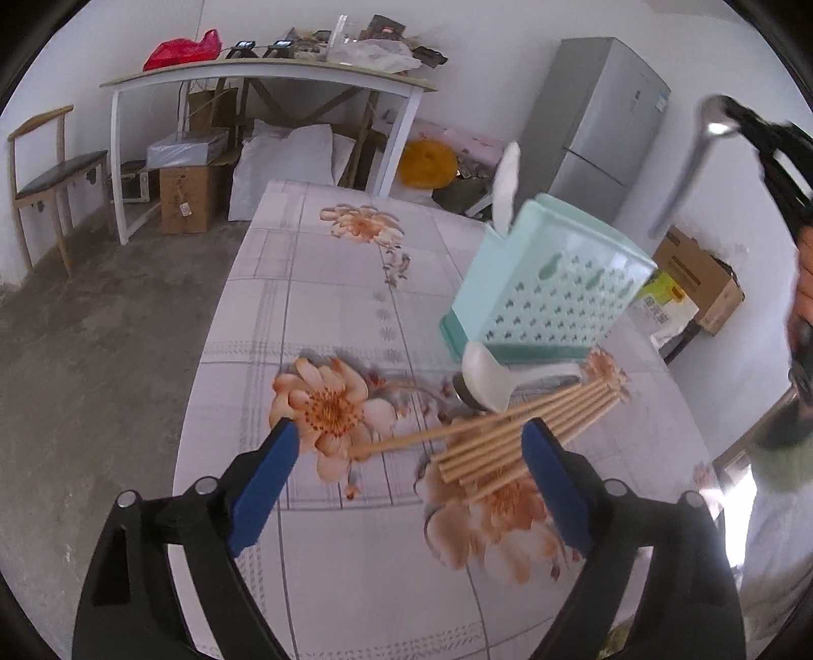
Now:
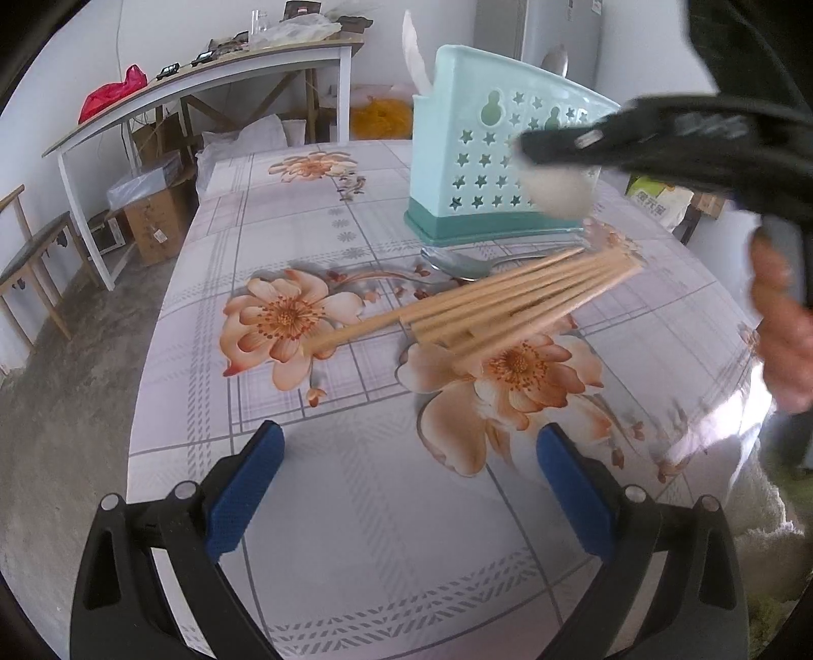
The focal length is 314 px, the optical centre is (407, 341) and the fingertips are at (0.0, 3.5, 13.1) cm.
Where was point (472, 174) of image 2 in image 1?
[512, 315]
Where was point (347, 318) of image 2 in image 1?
[382, 427]
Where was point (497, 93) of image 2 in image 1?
[559, 255]
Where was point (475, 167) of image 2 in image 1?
[517, 310]
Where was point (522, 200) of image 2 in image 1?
[544, 337]
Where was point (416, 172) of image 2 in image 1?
[465, 293]
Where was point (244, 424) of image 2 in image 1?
[290, 502]
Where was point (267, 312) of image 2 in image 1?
[314, 402]
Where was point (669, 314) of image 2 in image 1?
[633, 455]
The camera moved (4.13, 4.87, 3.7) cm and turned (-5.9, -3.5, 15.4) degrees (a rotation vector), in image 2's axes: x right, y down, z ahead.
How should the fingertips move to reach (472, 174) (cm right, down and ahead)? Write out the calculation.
In image 1: (512, 315)
Lens distortion: too large to triangulate
Depth by eye ≈ 19.4 cm
Right of the camera ≈ 4.6 cm
Down from the camera ≈ -11.7 cm
From the fingertips = (right, down, depth) − fingertips = (4.6, -11.7, 19.4) − (0.0, 3.5, 13.1) = (4.6, -15.2, 6.3) cm
Is that point where the fingertips would close? no
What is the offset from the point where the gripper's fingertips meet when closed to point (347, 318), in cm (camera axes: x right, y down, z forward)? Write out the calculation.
In image 1: (382, 427)
Lens distortion: small
Corrected for the turn = (382, 427) rotated by (5.9, 3.5, -15.4) degrees = (420, 394)
Shift in y = 394 − 318 = 76 px
Pixels from centre = 394 − 341 = 53 px
Depth = (focal length × move down − pixels from centre × move ahead) / shift = (314 × 4.87 − 53 × 3.7) / 76 = (1529.18 − 196.1) / 76 = 1333.08 / 76 = 17.5 cm
Right of the camera = (x − centre x) × depth / focal length = (347 − 407) × 17.5 / 314 = -3.3 cm
Down from the camera = (y − centre y) × depth / focal length = (318 − 341) × 17.5 / 314 = -1.3 cm
From the fingertips = (right, down, depth) − fingertips = (-3.3, -1.3, 17.5) − (0.0, 3.5, 13.1) = (-3.3, -4.8, 4.4) cm
Is that point where the fingertips would close? no
